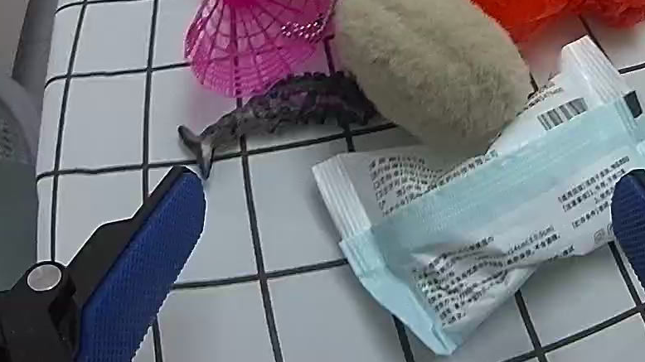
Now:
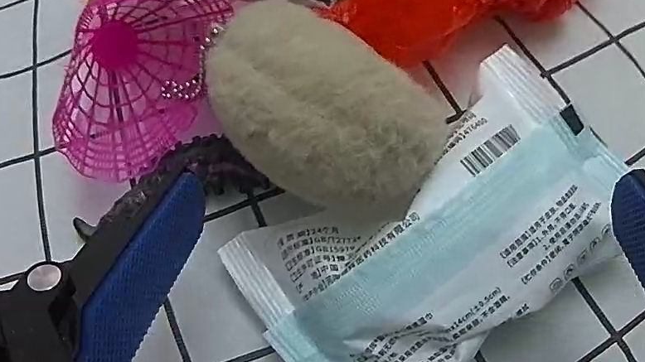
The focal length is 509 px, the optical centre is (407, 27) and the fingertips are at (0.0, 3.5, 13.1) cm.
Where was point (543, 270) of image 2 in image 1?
[591, 219]
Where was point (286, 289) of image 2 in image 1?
[368, 206]
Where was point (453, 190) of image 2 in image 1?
[528, 138]
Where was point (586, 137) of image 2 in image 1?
[643, 122]
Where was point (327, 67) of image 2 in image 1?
[445, 16]
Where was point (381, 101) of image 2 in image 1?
[485, 49]
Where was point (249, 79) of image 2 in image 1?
[380, 16]
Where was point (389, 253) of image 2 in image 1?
[468, 180]
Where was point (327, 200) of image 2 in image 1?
[425, 129]
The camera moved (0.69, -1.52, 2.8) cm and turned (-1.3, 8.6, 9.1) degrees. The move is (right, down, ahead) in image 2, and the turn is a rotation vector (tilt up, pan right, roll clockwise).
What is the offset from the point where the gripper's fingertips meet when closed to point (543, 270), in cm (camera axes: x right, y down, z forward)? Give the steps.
In image 1: (591, 219)
Lens distortion: too large to triangulate
Estimated depth ~ 11.3 cm
Right of the camera ~ 3.4 cm
Down from the camera ~ 6.0 cm
From the fingertips = (right, down, depth) - fingertips = (3.4, 6.0, 11.3) - (0.0, 3.5, 13.1) = (3.4, 2.5, -1.8) cm
Between the fingers? no
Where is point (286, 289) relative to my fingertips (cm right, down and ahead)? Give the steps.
In image 1: (368, 206)
Lens distortion: too large to triangulate
Estimated depth ~ 12.2 cm
Right of the camera ~ -3.3 cm
Down from the camera ~ 7.1 cm
From the fingertips = (right, down, depth) - fingertips = (-3.3, 7.1, 12.2) - (0.0, 3.5, 13.1) = (-3.3, 3.6, -0.9) cm
Between the fingers? no
